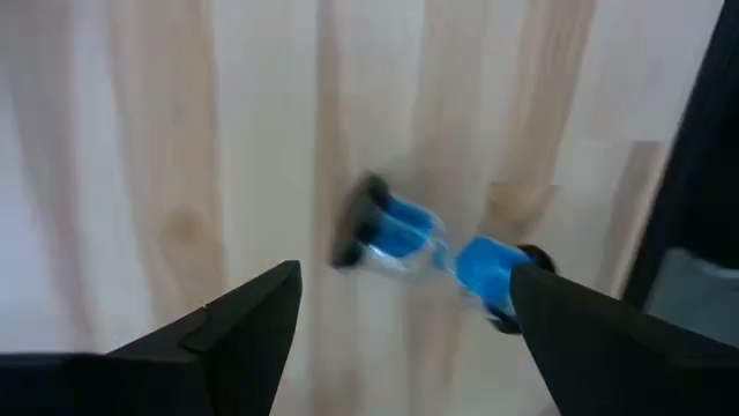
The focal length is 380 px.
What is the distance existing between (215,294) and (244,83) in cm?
13.6

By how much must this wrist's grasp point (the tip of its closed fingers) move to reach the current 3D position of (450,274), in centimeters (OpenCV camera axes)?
(4.6, 2.7, 16.1)

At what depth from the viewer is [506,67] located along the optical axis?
0.227 m

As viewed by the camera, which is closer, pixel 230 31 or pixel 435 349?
pixel 230 31

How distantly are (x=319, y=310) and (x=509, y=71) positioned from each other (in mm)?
201

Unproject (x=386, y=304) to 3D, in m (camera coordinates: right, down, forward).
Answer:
(0.010, 0.067, 0.271)

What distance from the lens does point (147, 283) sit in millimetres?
238

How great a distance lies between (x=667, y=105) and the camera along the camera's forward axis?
0.820ft

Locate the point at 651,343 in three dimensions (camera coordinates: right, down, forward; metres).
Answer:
(0.046, 0.022, 0.061)

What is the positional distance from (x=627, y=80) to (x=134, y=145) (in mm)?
306

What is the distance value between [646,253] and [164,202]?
0.346 metres

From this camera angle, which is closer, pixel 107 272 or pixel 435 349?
pixel 107 272

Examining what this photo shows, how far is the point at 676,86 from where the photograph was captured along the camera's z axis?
0.246m

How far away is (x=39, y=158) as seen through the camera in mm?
205

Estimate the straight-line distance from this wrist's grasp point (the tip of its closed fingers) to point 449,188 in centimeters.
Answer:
14.9

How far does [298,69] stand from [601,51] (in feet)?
0.615

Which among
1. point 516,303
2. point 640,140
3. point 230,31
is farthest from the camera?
point 640,140

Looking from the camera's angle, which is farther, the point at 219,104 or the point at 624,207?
the point at 624,207

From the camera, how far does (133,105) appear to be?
203 mm

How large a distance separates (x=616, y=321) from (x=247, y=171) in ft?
0.664

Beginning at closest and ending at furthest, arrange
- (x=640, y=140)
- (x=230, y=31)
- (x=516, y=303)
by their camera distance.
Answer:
(x=516, y=303) < (x=230, y=31) < (x=640, y=140)

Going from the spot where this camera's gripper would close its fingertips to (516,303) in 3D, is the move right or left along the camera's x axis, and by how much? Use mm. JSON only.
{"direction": "right", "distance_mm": 30}

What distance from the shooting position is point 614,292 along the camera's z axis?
0.973 feet

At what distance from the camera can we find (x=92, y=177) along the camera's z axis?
21.2cm

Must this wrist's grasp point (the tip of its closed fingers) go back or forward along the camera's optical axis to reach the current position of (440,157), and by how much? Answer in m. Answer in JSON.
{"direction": "forward", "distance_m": 0.131}

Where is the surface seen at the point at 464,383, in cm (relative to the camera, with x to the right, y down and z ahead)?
(7.6, 14.2, 30.7)

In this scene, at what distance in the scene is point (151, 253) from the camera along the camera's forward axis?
0.762 ft
